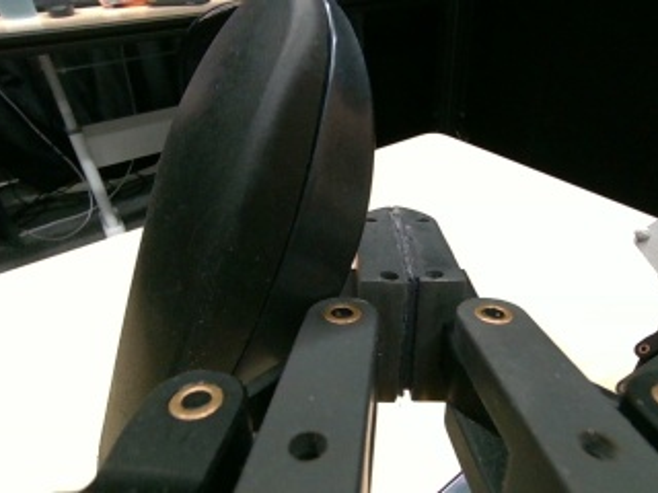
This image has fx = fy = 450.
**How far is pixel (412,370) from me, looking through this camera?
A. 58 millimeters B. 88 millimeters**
B.

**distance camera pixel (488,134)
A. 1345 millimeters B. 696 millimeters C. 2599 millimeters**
A.

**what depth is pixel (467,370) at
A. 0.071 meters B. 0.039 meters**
A.

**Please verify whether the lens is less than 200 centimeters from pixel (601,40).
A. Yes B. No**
A.

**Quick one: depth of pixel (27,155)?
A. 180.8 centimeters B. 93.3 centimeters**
A.

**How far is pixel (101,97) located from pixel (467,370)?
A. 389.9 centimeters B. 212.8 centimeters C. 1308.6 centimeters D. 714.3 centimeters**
B.

